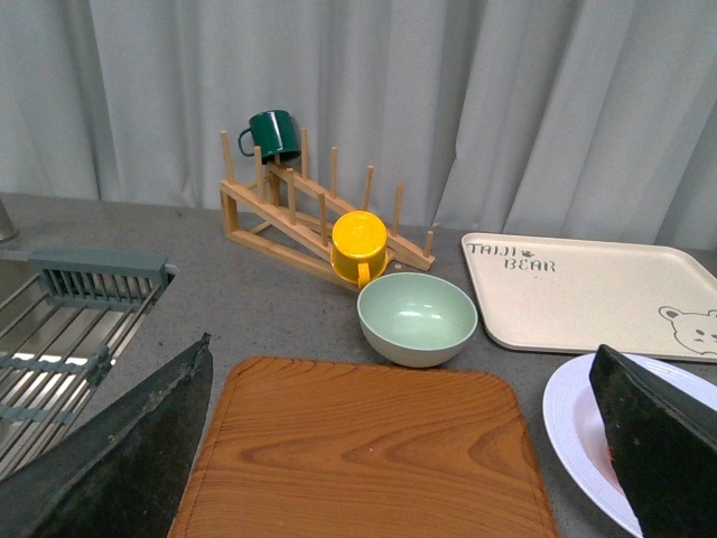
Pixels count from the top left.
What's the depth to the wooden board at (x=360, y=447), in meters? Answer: Approx. 0.410m
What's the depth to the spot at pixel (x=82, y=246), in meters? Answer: Approx. 0.696m
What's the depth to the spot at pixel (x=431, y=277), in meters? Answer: Approx. 0.564m
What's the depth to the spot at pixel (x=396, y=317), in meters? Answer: Approx. 0.563m
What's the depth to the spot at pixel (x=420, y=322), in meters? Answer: Approx. 0.563m
